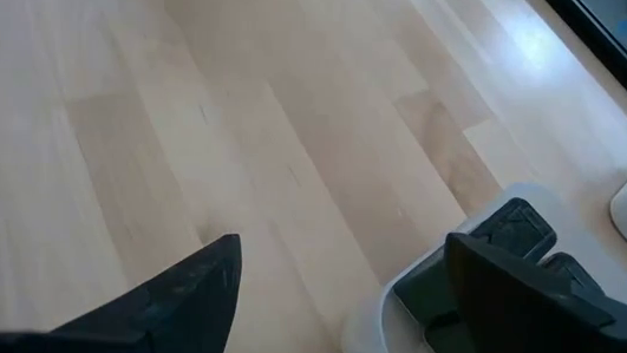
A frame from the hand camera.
Question: How far off is the spot at (299,351) from whoever took this picture? A rough figure will do. Tell me briefly.
Answer: That's 0.22 m.

Question: So how far is the spot at (116,67) from the spot at (379,23)? A rough figure will do. Tell me briefly.
Answer: 0.23 m or so.

Question: How far from the camera would you say the spot at (379,23) is? A rough figure will do. Tell me briefly.
Answer: Its depth is about 0.37 m.

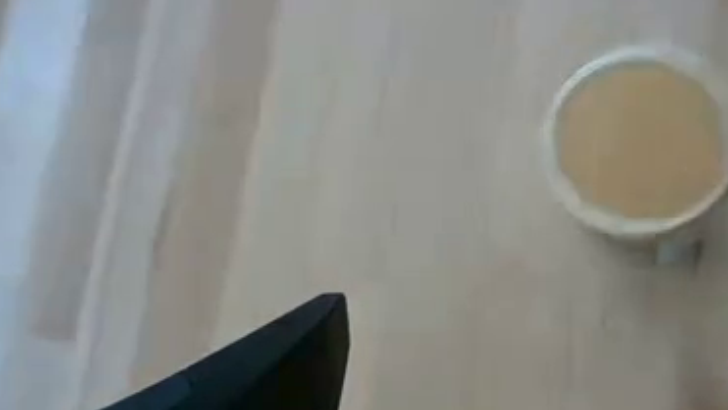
Question: How far off is the spot at (719,283) from whoever took this picture? A rough figure will do. Tell me briefly.
Answer: That's 0.25 m.

Question: So how far is the spot at (599,308) from the spot at (522,256)? A rough figure will do. Tell me briefly.
Answer: 0.04 m or so.

Question: How far from the camera would you say the spot at (599,308) is? A rough figure will do. Tell me briefly.
Answer: Its depth is about 0.27 m.

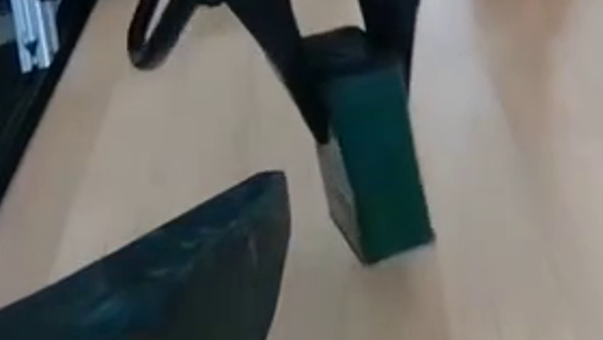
Question: How far off is the spot at (550,3) from whoever took this picture? A rough figure will do. Tell me briefly.
Answer: That's 0.41 m.

Question: So how far is the spot at (397,26) from the spot at (427,235)? A rough figure will do. Tell me briefly.
Answer: 0.08 m or so.

Question: How far from the camera would you say the spot at (100,285) is? A rough figure will do. Tell me briefly.
Answer: Its depth is about 0.08 m.

